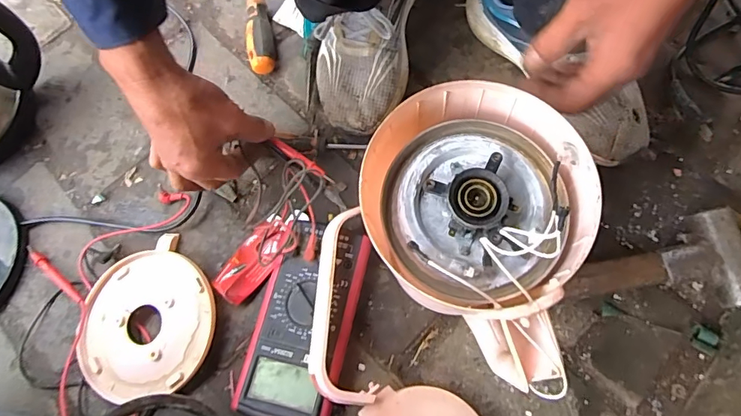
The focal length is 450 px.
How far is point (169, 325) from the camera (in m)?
0.433
